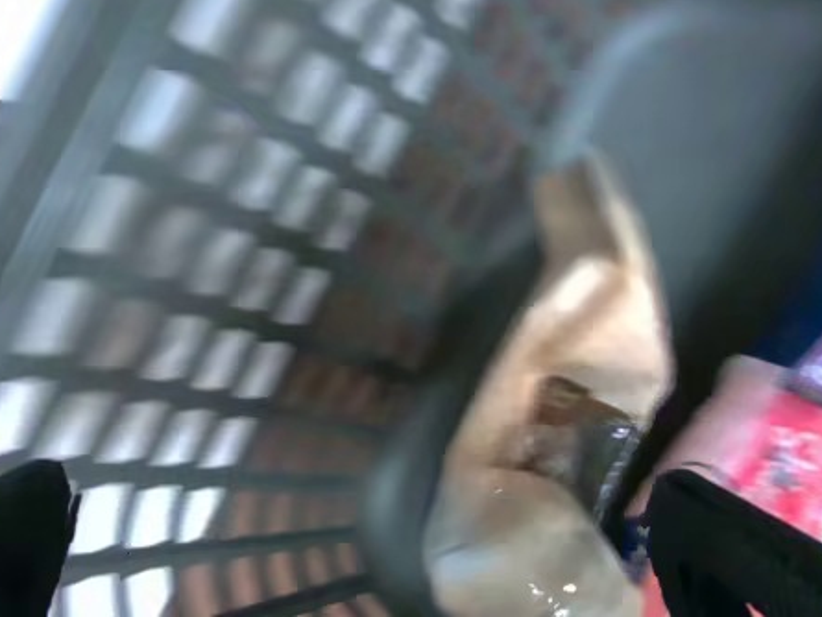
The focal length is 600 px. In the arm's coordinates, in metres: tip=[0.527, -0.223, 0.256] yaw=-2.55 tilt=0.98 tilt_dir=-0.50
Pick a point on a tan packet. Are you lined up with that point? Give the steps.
Tan packet: at (518, 553)
Where the gripper would land if it went straight down: (602, 512)
Error right in the image ≈ -0.025 m
Error up in the image ≈ -0.014 m
Image right, in the arm's axes = (cos(yaw), sin(yaw)) = (cos(-2.55), sin(-2.55)) = (-0.830, -0.558)
Image up, in the arm's axes = (-sin(yaw), cos(yaw)) = (0.558, -0.830)
Move = error right × image right + error up × image up = -0.025 × (-0.830, -0.558) + (-0.014) × (0.558, -0.830) = (0.013, 0.026) m
Goal = tip + move = (0.527, -0.223) + (0.013, 0.026) = (0.540, -0.197) m
Length of the move = √(0.013² + 0.026²) = 0.029 m
Lined up (within 0.02 m)? 0.029 ≥ 0.02, so no
